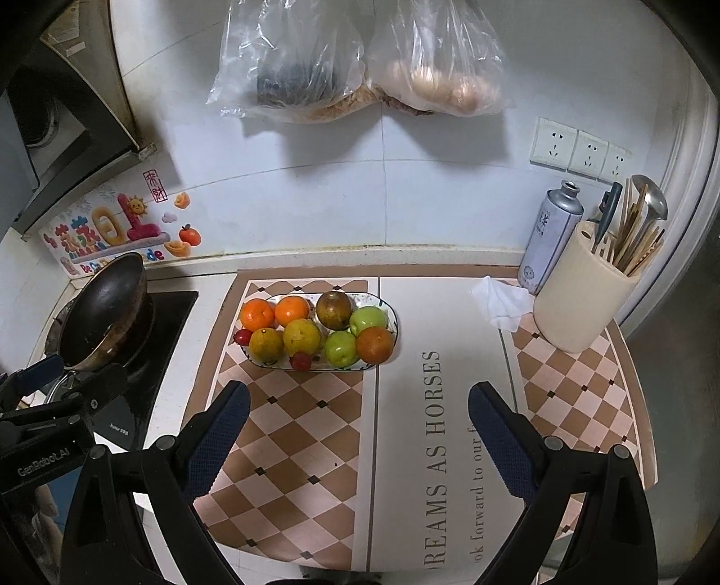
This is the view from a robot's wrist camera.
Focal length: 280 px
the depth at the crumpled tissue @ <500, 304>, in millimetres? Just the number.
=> 479
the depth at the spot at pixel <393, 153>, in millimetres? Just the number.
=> 397
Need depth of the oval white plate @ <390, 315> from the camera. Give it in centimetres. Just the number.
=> 46.4
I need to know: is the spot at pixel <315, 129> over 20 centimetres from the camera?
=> yes
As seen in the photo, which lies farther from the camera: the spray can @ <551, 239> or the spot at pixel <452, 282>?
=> spot at pixel <452, 282>
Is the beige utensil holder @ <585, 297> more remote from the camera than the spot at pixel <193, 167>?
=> no
